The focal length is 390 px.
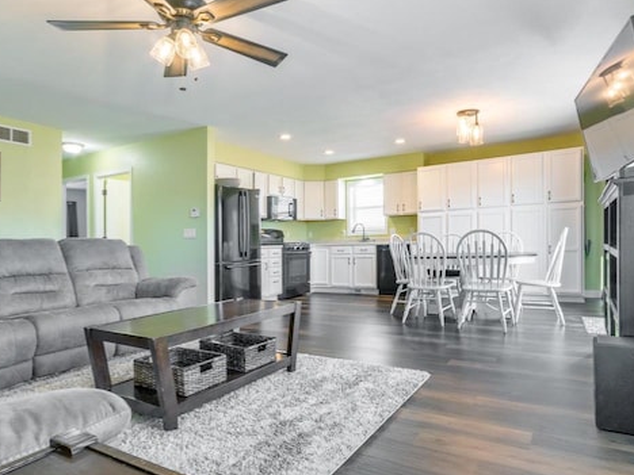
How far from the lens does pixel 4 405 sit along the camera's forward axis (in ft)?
3.07

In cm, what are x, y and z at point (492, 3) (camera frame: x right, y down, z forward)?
(113, -151, 250)

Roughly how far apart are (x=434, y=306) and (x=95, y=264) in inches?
158

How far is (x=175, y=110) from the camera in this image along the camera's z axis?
465cm

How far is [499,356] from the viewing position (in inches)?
117

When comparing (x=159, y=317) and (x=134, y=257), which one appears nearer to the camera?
(x=159, y=317)

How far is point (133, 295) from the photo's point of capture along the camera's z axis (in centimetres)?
367

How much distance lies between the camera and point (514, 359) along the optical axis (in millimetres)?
2910

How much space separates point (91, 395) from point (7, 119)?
536cm

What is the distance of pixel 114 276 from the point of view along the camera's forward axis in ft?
12.0

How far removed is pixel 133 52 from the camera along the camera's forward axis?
3.22 meters

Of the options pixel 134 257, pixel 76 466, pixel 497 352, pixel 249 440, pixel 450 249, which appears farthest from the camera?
pixel 450 249

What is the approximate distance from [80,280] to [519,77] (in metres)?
4.40

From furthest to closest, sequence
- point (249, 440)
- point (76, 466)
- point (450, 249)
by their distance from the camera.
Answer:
1. point (450, 249)
2. point (249, 440)
3. point (76, 466)

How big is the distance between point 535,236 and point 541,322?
196cm

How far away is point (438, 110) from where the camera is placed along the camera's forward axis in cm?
462

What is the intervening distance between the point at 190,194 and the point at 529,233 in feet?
16.0

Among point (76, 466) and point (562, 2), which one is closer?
point (76, 466)

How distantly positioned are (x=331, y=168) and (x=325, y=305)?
10.4ft

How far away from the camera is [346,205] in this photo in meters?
7.86

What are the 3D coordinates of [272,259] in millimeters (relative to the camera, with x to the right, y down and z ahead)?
(-703, 351, 6372)

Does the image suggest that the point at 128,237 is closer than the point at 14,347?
No

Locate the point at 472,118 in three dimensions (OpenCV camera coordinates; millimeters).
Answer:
(1908, -1462, 4781)
